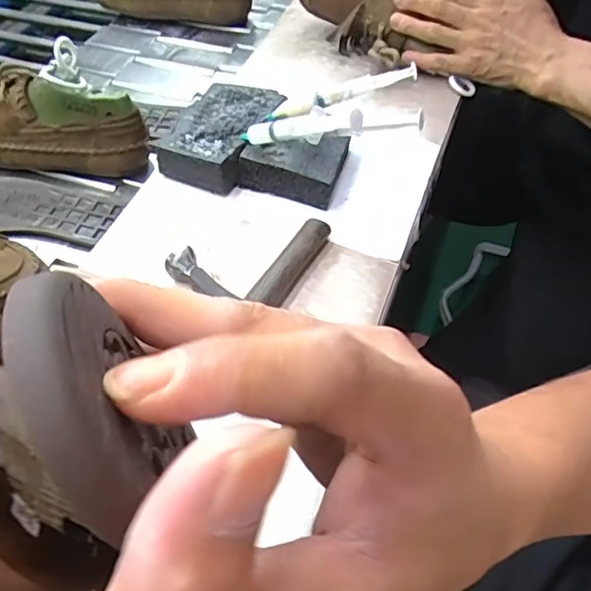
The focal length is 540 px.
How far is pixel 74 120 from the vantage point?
22.68 inches

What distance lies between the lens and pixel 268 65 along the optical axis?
26.64 inches

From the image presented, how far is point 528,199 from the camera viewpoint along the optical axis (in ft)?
2.87

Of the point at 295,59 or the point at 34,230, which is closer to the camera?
the point at 34,230

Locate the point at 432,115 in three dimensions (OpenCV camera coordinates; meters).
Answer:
(0.142, -0.188, 0.599)

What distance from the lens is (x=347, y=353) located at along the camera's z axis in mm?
122

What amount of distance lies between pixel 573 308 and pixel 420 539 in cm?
69.4

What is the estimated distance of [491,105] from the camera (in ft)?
2.36

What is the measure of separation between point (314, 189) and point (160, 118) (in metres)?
0.29

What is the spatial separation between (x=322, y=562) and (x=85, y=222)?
1.604ft

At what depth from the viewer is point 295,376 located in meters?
0.11

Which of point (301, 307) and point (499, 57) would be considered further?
point (499, 57)

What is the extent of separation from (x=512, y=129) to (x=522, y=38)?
18.4cm

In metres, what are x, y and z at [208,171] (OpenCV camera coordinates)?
(-0.079, -0.111, 0.496)

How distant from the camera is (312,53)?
2.201 feet

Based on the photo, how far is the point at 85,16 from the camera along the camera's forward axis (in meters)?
0.88

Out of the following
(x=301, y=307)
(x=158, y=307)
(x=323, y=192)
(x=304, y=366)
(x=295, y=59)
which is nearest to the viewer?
(x=304, y=366)

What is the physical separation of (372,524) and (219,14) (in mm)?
848

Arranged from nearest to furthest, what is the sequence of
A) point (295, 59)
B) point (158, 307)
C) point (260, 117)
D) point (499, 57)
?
point (158, 307), point (260, 117), point (499, 57), point (295, 59)

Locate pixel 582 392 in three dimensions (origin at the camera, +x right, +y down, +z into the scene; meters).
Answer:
(0.143, 0.050, 0.284)

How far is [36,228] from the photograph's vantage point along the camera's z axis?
0.55 meters

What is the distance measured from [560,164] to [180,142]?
559 mm

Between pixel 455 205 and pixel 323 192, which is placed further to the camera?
pixel 455 205
